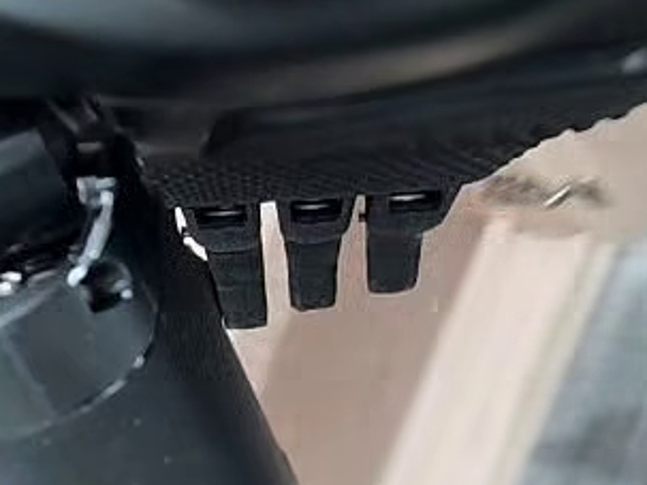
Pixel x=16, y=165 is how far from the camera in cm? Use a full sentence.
Pixel x=16, y=165 has a depth from the camera of 6.0cm.

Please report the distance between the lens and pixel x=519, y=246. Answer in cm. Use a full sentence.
The distance between the camera and pixel x=519, y=246 comes out to 64.6cm.

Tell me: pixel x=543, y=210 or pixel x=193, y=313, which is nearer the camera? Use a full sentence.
Pixel x=543, y=210 and pixel x=193, y=313 differ in depth, and the closer of them is pixel x=193, y=313.

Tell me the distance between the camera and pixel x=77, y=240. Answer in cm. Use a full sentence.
Measured from the camera, pixel x=77, y=240 is 6.2cm away.

